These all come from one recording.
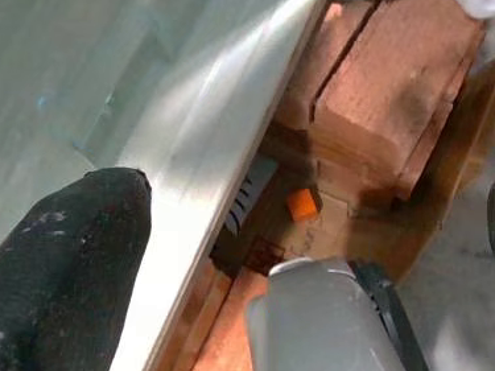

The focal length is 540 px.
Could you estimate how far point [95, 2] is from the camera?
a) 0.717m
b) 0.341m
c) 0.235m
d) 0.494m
b)
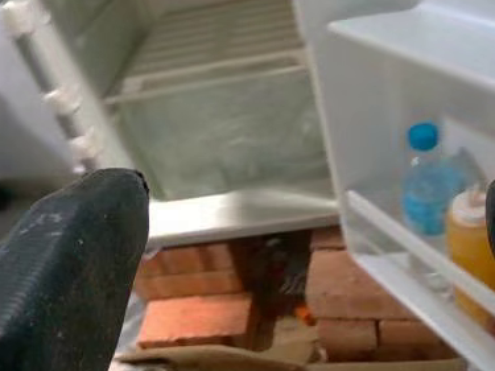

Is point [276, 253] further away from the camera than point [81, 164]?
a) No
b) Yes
b)
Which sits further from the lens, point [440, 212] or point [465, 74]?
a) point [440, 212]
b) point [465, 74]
a)
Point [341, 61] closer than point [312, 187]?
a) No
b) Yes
b)
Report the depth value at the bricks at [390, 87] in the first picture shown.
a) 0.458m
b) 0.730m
a)
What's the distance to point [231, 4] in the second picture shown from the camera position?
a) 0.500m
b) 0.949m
b)
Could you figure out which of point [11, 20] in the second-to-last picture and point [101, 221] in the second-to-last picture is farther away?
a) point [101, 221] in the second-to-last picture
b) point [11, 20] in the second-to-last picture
b)
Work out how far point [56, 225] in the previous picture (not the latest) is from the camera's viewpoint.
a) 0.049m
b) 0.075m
b)
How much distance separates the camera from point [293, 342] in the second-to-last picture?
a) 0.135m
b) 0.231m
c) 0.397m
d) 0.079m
b)
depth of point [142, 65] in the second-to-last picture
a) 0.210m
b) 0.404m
b)
